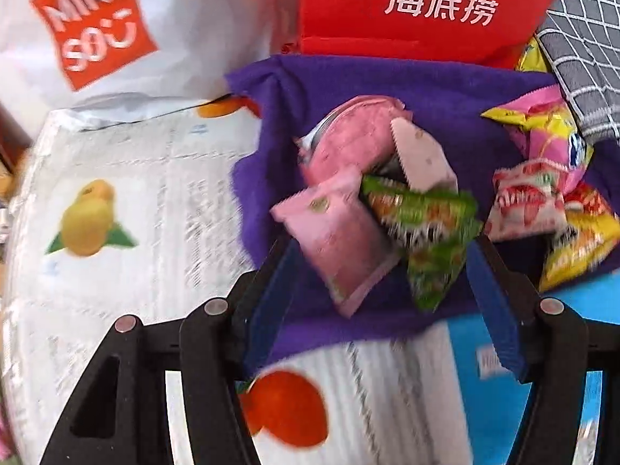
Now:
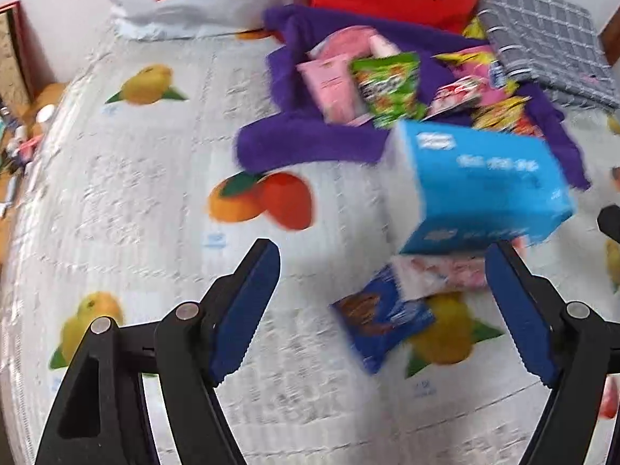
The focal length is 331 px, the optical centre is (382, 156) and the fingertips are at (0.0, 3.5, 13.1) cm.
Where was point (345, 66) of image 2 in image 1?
[354, 195]
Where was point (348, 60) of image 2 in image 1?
[357, 182]
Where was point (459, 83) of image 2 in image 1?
[529, 178]
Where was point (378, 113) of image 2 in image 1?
[411, 267]
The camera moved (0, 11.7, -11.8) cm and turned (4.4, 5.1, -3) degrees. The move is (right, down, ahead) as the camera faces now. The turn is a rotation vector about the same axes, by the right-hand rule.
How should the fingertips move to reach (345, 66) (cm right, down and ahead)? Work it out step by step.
Same point in image 1: (354, 195)
Lens distortion: small
Without the rotation = (354, 195) rotated by (-4.4, -5.1, 3) degrees = (321, 219)
Shift in y = 219 - 66 = 153 px
Pixels from centre = 219 - 156 = 63 px
Depth = (focal length × move down - pixels from centre × move ahead) / shift = (331 × 11.7 - 63 × (-11.8)) / 153 = (3872.7 - (-743.4)) / 153 = 4616.1 / 153 = 30.2 cm
Right of the camera ≈ -3.4 cm
Down from the camera ≈ -8.4 cm
From the fingertips = (right, down, depth) - fingertips = (-3.4, -8.4, 30.2) - (0.0, 3.5, 13.1) = (-3.4, -11.9, 17.1) cm
Between the fingers? no
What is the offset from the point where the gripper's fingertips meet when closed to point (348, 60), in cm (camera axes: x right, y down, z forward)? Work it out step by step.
Same point in image 1: (357, 182)
Lens distortion: small
Without the rotation = (357, 182) rotated by (-4.4, -5.1, 3) degrees = (325, 206)
Shift in y = 206 - 60 = 146 px
Pixels from centre = 206 - 156 = 50 px
Depth = (focal length × move down - pixels from centre × move ahead) / shift = (331 × 11.7 - 50 × (-11.8)) / 146 = (3872.7 - (-590)) / 146 = 4462.7 / 146 = 30.6 cm
Right of the camera ≈ -3.3 cm
Down from the camera ≈ -9.1 cm
From the fingertips = (right, down, depth) - fingertips = (-3.3, -9.1, 30.6) - (0.0, 3.5, 13.1) = (-3.3, -12.6, 17.5) cm
Between the fingers? no
